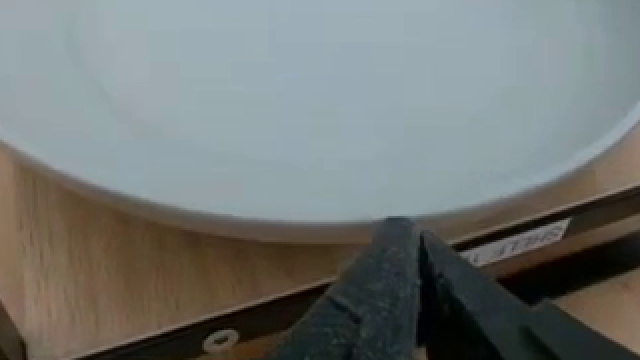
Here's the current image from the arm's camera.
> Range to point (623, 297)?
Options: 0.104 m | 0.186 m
0.186 m
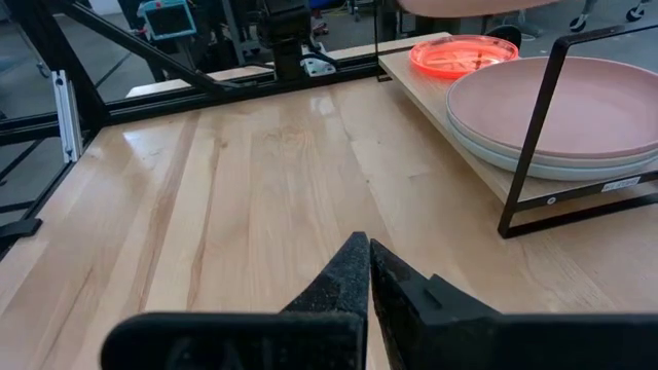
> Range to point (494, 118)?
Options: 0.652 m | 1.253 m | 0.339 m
0.339 m
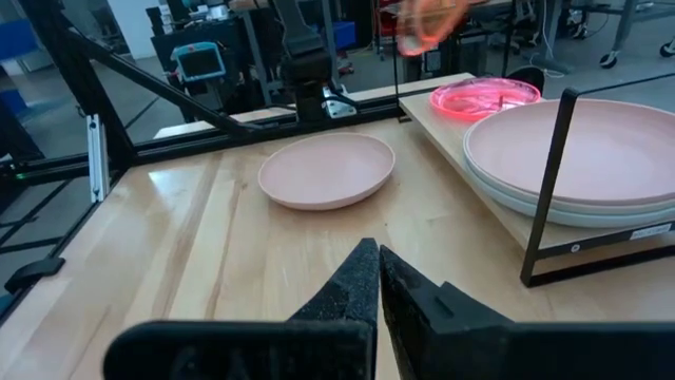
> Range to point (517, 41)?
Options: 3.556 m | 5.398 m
3.556 m
